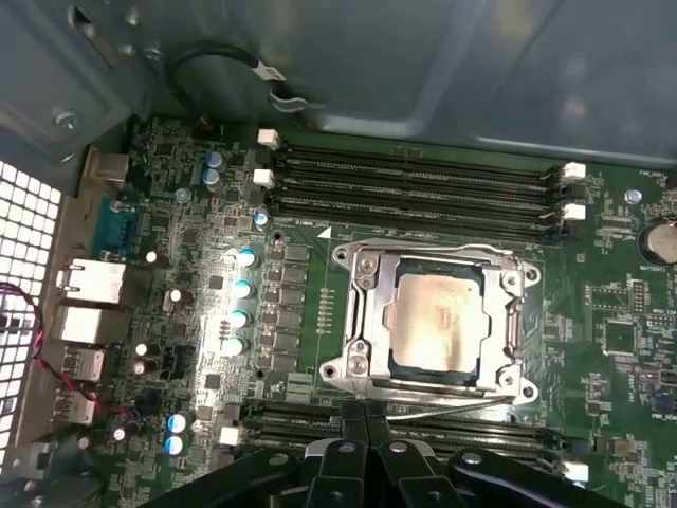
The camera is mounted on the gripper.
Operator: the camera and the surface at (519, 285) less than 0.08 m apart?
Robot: No
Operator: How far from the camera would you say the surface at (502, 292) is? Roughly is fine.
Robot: 0.20 m
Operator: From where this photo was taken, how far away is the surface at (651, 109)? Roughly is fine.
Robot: 0.17 m
